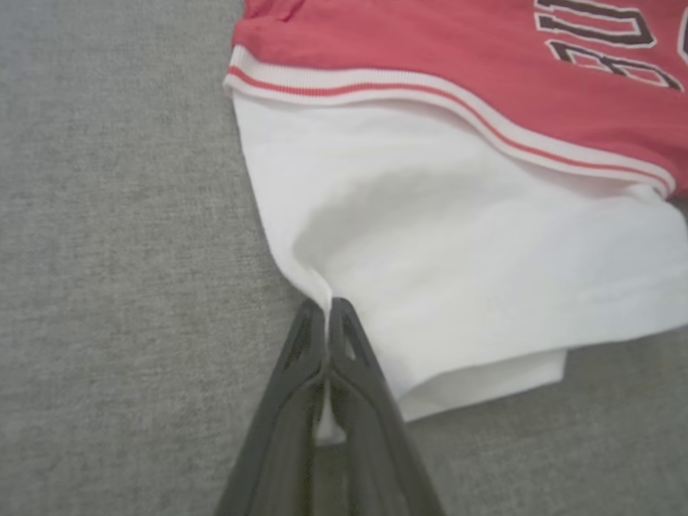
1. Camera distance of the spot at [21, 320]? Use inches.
3.4 in.
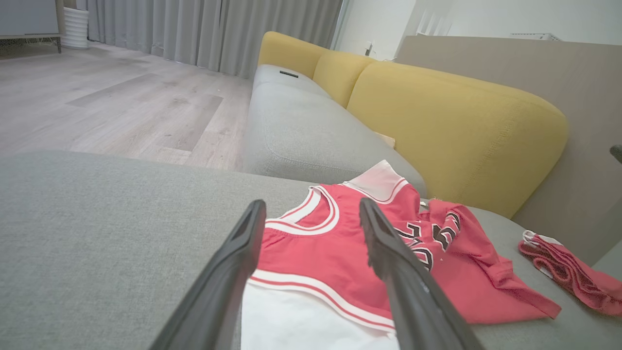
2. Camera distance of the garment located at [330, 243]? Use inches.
11.2 in.
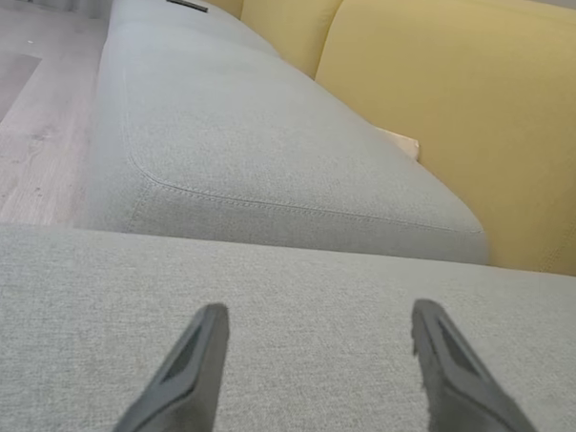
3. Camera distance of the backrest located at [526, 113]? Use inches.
29.5 in.
